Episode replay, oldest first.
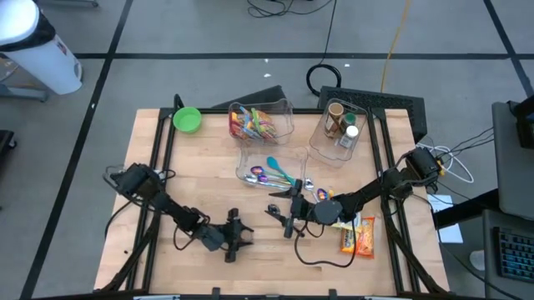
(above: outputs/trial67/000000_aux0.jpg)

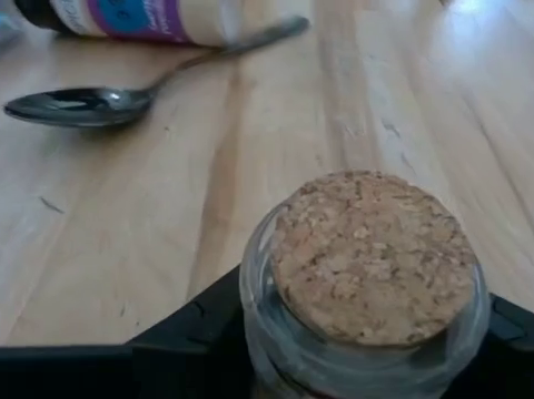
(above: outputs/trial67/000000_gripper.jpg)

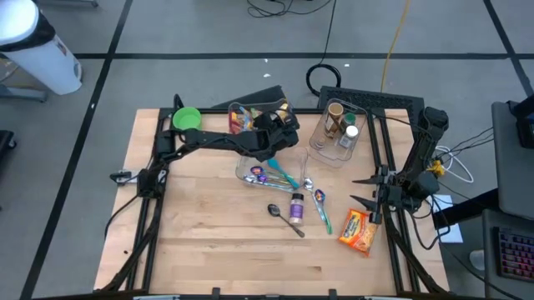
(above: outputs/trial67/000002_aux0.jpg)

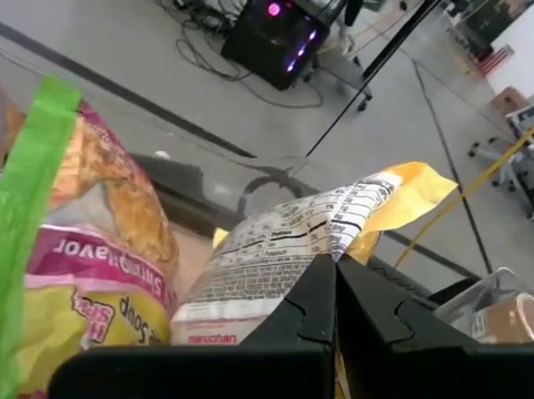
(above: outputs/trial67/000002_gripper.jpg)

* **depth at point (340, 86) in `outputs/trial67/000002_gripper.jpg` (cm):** 286.0
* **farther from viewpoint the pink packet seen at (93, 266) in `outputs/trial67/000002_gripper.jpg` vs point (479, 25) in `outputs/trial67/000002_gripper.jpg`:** point (479, 25) in `outputs/trial67/000002_gripper.jpg`
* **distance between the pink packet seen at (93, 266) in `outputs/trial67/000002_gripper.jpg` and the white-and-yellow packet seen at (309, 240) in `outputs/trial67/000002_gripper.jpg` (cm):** 7.1
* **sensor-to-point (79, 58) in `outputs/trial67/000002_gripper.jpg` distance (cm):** 156.6
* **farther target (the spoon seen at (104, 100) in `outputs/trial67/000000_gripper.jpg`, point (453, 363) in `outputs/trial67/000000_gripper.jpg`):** spoon seen at (104, 100) in `outputs/trial67/000000_gripper.jpg`
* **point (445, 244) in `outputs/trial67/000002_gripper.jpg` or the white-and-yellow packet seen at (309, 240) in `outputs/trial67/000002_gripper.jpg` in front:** white-and-yellow packet seen at (309, 240) in `outputs/trial67/000002_gripper.jpg`
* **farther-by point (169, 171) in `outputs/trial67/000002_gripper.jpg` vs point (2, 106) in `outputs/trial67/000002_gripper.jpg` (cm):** 14.3
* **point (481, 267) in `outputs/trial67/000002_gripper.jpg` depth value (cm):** 228.5
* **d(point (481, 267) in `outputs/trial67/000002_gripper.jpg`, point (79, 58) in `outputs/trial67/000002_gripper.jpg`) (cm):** 255.0
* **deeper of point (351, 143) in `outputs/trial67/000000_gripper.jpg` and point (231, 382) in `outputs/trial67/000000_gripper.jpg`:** point (351, 143) in `outputs/trial67/000000_gripper.jpg`
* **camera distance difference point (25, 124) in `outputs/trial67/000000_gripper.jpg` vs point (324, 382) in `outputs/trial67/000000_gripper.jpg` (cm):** 13.1
